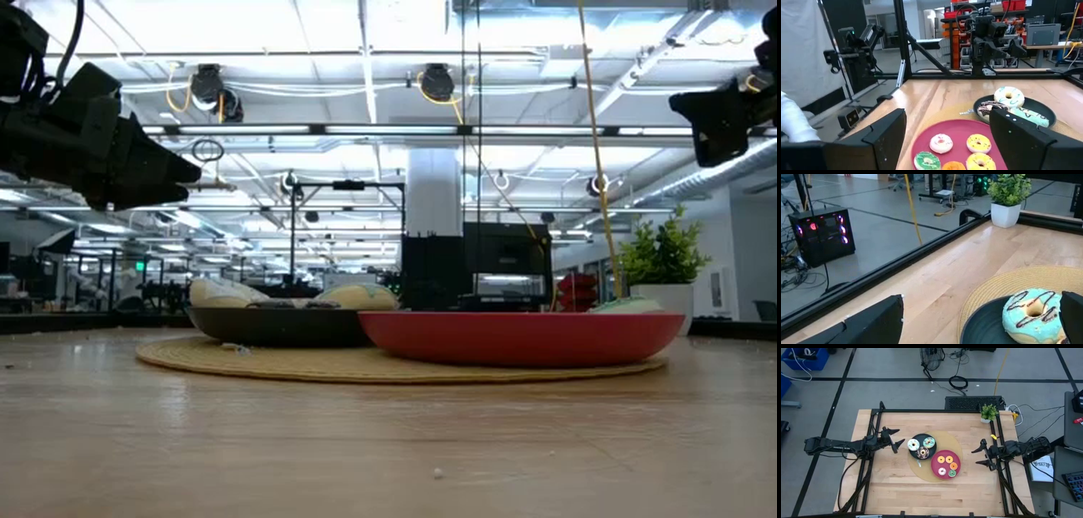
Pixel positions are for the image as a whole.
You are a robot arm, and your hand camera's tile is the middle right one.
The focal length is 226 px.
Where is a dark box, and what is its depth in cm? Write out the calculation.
Pixel: (823, 232)
Edges: (816, 210), (831, 259)
Span in the image = √((831 - 816)² + (259 - 210)²) = 51 px
Real span ≈ 52.5 cm
Distance from the camera = focal length × real span / span in the image = 226 × 52.5 / 51 = 232.6 cm
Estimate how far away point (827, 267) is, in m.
2.23
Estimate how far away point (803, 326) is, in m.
0.30
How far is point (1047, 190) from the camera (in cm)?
501.9
